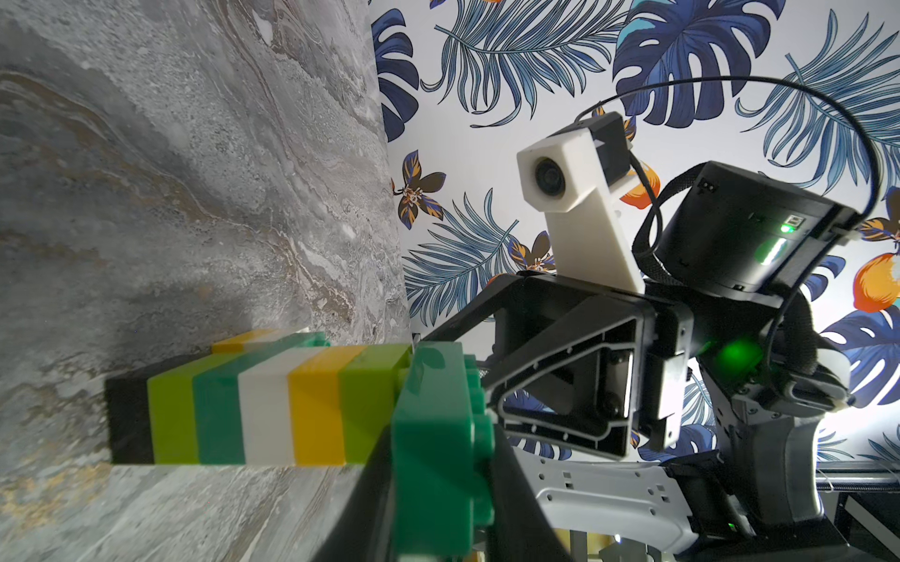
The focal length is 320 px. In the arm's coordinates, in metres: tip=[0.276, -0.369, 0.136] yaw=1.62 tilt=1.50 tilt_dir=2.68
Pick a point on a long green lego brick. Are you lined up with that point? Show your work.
Long green lego brick: pixel (217, 391)
Going straight down, the gripper lands at: (88, 451)
Error right in the picture ≈ -0.005 m (measured parallel to the ground, though from here the point appears right of the landing spot)
Error up in the picture ≈ 0.016 m
Picture right, in the arm's axes = (cos(yaw), sin(yaw)) = (cos(1.62), sin(1.62)) = (-0.049, 0.999)
Picture up, in the arm's axes = (-sin(yaw), cos(yaw)) = (-0.999, -0.049)
Move = error right × picture right + error up × picture up = -0.005 × (-0.049, 0.999) + 0.016 × (-0.999, -0.049) = (-0.016, -0.006) m
New position = tip + move = (0.276, -0.369) + (-0.016, -0.006) = (0.260, -0.375) m
Distance to move = √((-0.016)² + (-0.006)²) = 0.017 m
Lined up (within 0.02 m)? 0.017 < 0.02, so yes
